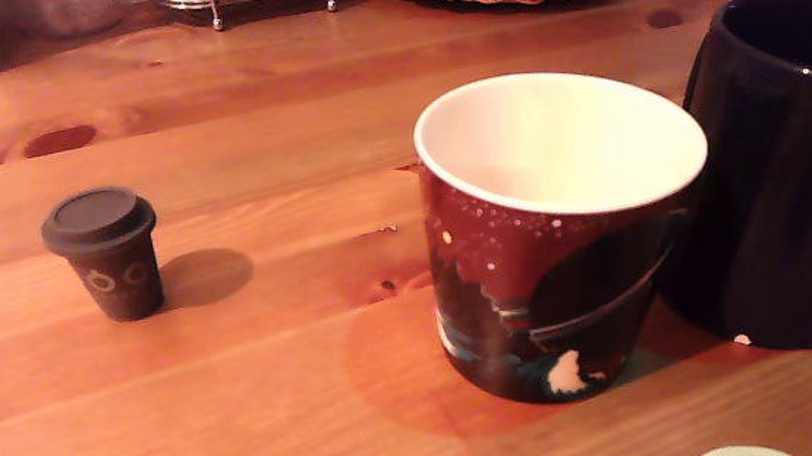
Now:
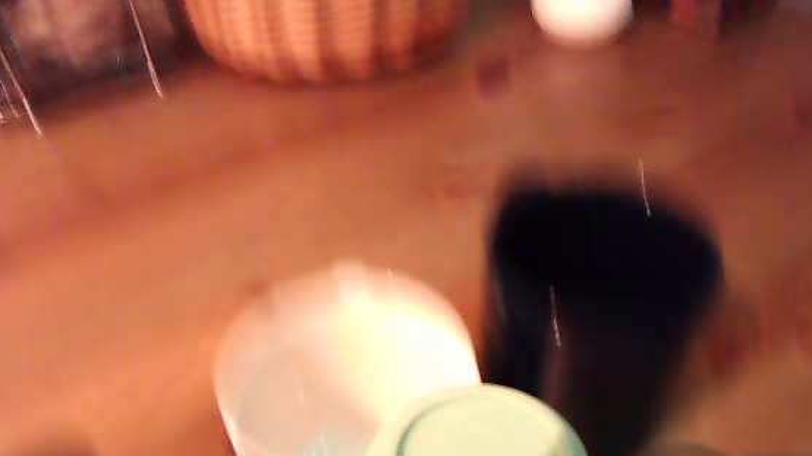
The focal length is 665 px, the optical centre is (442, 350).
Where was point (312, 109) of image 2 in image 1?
[479, 26]
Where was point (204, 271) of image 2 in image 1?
[366, 135]
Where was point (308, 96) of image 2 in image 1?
[475, 17]
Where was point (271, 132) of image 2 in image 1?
[437, 41]
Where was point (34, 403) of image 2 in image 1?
[192, 219]
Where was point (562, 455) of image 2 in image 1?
moved
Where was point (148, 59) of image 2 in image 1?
out of view
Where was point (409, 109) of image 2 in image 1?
[578, 29]
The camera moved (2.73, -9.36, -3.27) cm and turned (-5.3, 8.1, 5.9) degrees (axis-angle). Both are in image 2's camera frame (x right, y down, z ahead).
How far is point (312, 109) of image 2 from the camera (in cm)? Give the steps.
Same point in image 1: (479, 26)
Lens distortion: small
With the camera's turn undone = (479, 26) rotated by (5.3, -8.1, -5.9) degrees = (346, -53)
Disparity in y = -53 - 109 = -162 px
Pixels from centre = -53 - 350 = -403 px
Depth = (focal length × move down - pixels from centre × move ahead) / disparity = (665 × (-9.36) - (-403) × (-3.27)) / (-162) = (-6224.4 - 1317.81) / (-162) = -7542.21 / (-162) = 46.6 cm
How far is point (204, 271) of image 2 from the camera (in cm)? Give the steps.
Same point in image 1: (366, 135)
Lens distortion: small
With the camera's turn undone = (366, 135) rotated by (5.3, -8.1, -5.9) degrees = (237, 72)
Disparity in y = 72 - 271 = -199 px
Pixels from centre = 72 - 350 = -278 px
Depth = (focal length × move down - pixels from centre × move ahead) / disparity = (665 × (-9.36) - (-278) × (-3.27)) / (-199) = (-6224.4 - 909.06) / (-199) = -7133.46 / (-199) = 35.8 cm
